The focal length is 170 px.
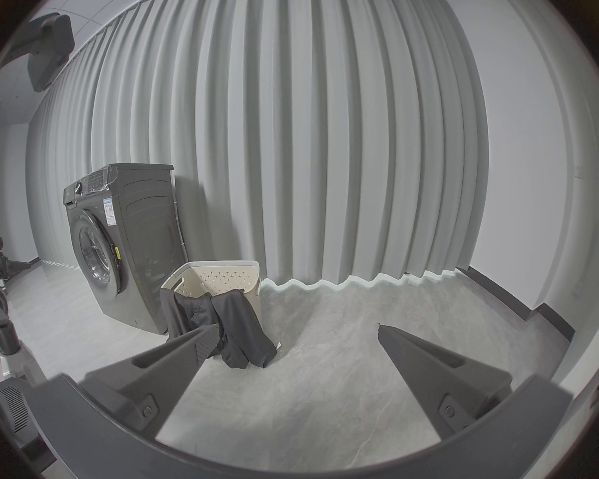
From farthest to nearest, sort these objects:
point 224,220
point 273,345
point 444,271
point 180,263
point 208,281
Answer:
point 444,271, point 224,220, point 180,263, point 208,281, point 273,345

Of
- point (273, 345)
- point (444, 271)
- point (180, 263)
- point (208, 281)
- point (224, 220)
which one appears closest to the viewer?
point (273, 345)

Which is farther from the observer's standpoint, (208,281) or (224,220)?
(224,220)

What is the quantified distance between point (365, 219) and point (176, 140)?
1.291 m

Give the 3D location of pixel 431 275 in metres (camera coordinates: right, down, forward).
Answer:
(1.110, 0.299, 1.218)

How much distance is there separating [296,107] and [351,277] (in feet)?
3.888

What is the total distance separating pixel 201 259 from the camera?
1.105m

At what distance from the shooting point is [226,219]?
1.050 m

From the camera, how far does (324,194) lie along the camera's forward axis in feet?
3.322

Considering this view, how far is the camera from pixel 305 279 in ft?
3.761

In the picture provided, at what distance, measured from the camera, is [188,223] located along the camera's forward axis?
991 millimetres

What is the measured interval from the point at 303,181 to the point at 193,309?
2.709 ft

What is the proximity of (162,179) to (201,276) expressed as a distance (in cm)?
54.3

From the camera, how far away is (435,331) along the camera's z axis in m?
0.700

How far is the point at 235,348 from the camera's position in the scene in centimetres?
53.6

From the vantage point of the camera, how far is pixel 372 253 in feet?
3.597

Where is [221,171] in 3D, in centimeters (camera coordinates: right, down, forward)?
(-47.3, -41.9, 95.0)

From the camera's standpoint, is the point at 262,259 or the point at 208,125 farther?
the point at 262,259

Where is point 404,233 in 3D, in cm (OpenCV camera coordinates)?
(70.6, -4.3, 106.2)

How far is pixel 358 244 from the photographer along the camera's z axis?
1.138 metres

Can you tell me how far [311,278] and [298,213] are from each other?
44.1 cm

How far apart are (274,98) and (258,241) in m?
0.851

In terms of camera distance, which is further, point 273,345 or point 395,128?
point 395,128
